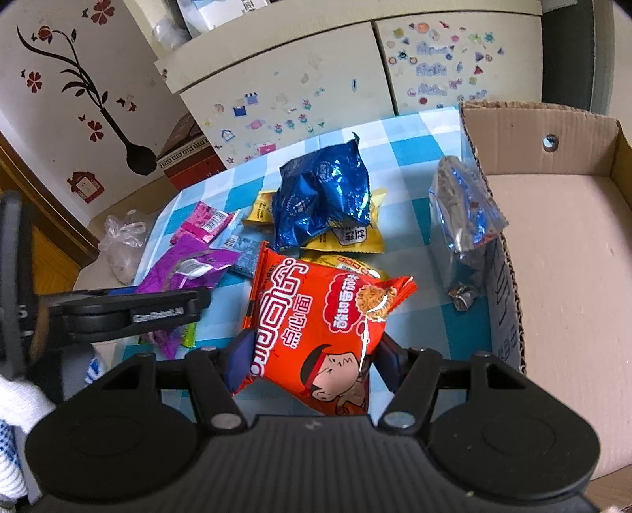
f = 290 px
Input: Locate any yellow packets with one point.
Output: x=347, y=236
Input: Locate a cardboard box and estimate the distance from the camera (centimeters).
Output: x=553, y=244, 17.2 centimetres
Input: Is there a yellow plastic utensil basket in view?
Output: Nope.
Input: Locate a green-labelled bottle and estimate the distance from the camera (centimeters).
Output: I'd need a view that shows the green-labelled bottle, and this one doesn't.
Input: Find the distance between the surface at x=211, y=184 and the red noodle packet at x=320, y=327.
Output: 35.5 centimetres.
